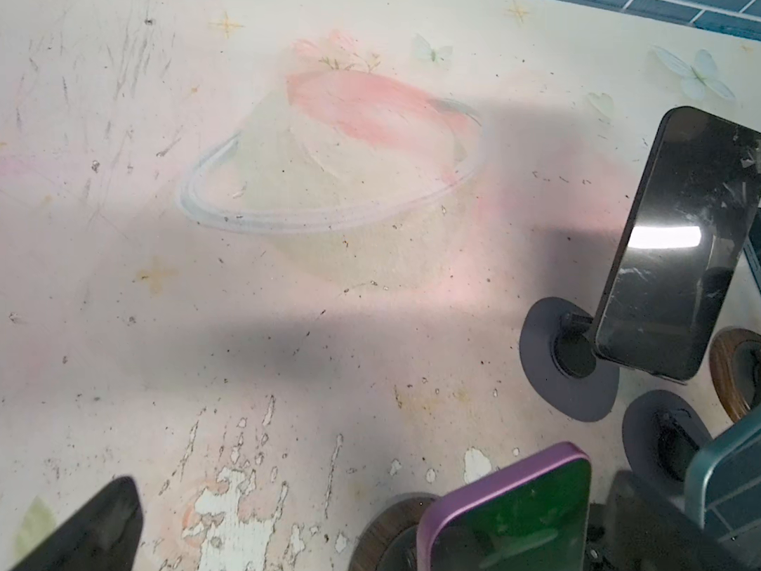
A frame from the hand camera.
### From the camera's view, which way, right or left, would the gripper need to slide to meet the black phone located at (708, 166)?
Right

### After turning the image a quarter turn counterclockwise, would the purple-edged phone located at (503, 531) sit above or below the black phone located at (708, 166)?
Below

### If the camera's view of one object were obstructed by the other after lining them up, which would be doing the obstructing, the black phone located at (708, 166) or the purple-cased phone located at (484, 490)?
The purple-cased phone

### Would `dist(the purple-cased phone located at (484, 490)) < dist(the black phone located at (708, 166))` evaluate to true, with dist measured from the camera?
Yes

